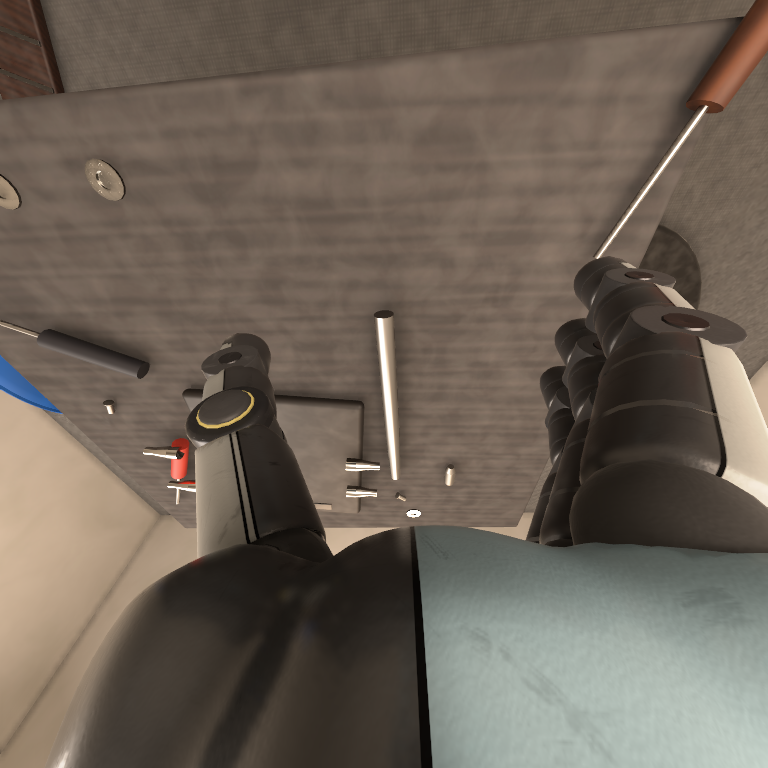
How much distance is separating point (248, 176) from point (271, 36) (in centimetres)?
82.8

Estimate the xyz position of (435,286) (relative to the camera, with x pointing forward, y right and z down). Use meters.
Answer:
(0.374, 0.069, -0.131)

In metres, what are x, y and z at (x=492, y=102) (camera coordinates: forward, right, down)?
(0.266, 0.104, -0.269)

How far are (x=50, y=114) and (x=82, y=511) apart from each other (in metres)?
2.49

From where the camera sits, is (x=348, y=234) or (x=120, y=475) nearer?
(x=348, y=234)

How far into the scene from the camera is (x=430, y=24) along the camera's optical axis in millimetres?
717

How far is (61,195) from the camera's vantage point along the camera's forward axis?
32.2 centimetres

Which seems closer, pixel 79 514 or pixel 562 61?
pixel 562 61

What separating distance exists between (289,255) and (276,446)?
1.094ft

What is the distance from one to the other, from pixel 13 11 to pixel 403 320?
1.31 meters

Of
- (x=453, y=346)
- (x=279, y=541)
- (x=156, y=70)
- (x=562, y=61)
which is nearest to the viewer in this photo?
(x=279, y=541)

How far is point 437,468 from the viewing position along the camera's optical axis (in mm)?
621

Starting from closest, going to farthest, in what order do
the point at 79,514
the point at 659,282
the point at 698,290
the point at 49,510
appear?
the point at 659,282 → the point at 698,290 → the point at 49,510 → the point at 79,514

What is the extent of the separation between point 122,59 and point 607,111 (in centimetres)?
123.9

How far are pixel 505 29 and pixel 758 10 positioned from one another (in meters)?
0.80

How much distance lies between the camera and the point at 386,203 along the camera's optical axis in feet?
1.04

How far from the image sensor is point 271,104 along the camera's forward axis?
0.889ft

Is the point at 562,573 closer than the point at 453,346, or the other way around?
the point at 562,573

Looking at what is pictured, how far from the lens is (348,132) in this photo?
0.28m

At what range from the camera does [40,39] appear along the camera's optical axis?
730mm

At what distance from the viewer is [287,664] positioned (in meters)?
0.03

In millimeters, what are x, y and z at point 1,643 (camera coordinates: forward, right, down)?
(1431, -1966, 1334)

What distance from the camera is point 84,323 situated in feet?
1.39
